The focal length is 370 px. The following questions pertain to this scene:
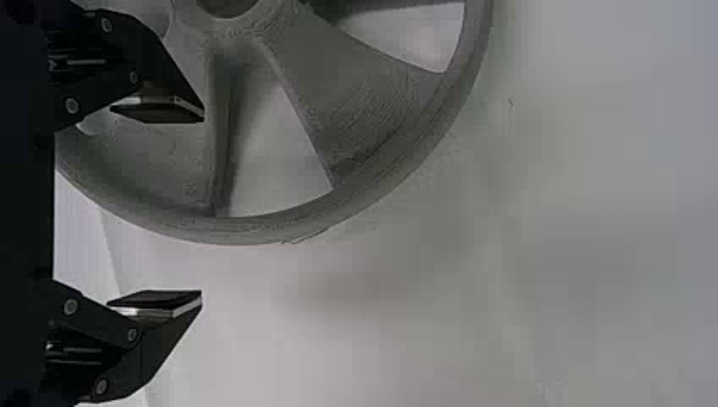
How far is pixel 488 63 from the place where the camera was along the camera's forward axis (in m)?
0.228

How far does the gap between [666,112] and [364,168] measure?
18.3 cm

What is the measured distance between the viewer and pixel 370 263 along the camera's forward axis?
0.755ft

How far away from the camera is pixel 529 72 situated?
225 mm

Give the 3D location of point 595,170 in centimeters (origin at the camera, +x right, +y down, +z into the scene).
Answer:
(14.0, -2.2, 21.7)

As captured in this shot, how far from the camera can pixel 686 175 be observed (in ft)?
0.692

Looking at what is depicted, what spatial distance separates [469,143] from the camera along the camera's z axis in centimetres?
22.7

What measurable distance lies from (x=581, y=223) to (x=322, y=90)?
17.2 cm

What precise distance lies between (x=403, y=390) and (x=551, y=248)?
0.408 ft

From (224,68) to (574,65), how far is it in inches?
8.62

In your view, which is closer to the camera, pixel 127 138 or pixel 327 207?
pixel 327 207

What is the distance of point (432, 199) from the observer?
228 millimetres

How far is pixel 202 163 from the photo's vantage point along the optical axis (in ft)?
0.755

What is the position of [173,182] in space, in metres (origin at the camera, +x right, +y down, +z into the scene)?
(-0.115, -0.015, 0.223)

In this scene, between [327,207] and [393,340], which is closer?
[327,207]

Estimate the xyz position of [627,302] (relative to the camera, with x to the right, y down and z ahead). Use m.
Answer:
(0.155, 0.056, 0.210)

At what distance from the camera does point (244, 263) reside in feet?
0.791

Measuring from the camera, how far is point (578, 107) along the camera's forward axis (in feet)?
0.721

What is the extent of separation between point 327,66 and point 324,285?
0.439 ft

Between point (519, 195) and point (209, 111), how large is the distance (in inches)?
7.82
